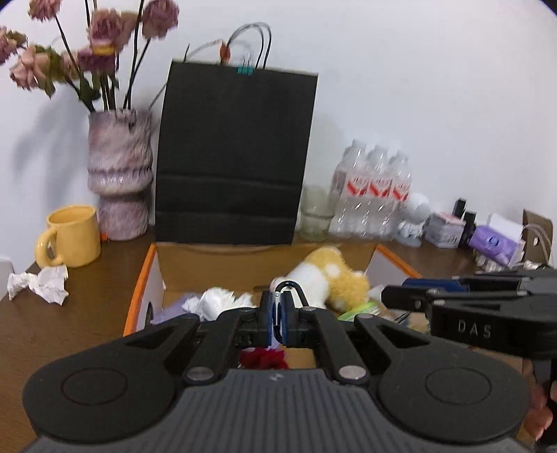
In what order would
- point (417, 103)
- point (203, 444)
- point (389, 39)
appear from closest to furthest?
1. point (203, 444)
2. point (389, 39)
3. point (417, 103)

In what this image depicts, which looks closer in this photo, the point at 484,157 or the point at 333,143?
the point at 333,143

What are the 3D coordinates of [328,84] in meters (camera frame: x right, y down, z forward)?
(0.113, -0.326, 0.496)

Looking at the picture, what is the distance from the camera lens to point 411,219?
612 mm

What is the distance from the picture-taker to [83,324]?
23.5cm

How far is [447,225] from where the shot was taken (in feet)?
2.042

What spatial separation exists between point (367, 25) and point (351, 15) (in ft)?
0.149

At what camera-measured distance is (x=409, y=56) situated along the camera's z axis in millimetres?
485

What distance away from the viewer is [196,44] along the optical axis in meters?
0.408

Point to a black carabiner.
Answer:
(292,285)

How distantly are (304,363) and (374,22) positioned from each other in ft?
2.300

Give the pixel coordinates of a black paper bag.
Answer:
(233, 157)

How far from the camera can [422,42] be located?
1.537 ft

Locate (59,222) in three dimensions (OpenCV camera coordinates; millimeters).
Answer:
(-380, -19, 336)

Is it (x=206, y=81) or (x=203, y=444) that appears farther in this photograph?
(x=206, y=81)

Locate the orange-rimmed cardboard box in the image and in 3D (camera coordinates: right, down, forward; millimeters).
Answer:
(138, 289), at (-130, 52, 214)

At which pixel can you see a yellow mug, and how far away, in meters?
(71, 235), 0.311 meters

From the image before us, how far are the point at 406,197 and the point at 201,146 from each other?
0.483m

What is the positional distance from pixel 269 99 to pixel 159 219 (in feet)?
0.915

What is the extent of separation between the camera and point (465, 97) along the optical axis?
0.549m

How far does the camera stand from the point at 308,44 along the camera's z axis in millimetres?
449

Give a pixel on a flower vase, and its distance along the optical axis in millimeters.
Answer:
(120, 174), 380 millimeters

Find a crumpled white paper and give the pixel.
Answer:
(42, 284)
